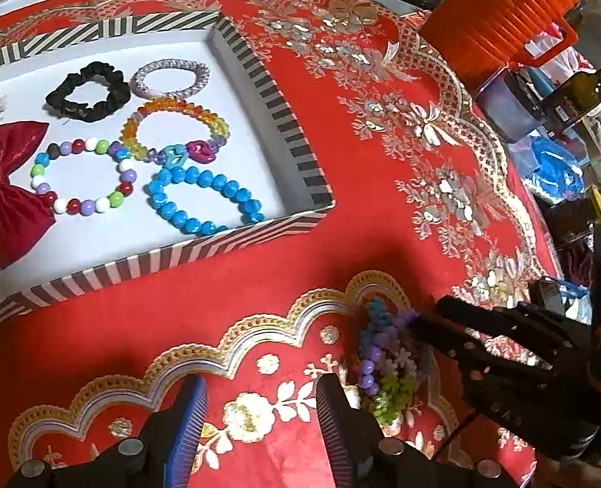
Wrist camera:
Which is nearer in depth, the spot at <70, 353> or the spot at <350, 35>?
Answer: The spot at <70, 353>
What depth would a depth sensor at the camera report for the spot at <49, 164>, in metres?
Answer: 0.174 metres
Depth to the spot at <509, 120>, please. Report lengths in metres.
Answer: 0.373 metres
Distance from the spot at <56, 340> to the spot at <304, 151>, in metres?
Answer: 0.187 metres
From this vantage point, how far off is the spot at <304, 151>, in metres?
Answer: 0.214 metres
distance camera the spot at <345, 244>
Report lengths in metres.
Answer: 0.238 metres
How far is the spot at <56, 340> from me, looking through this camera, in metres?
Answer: 0.140 metres
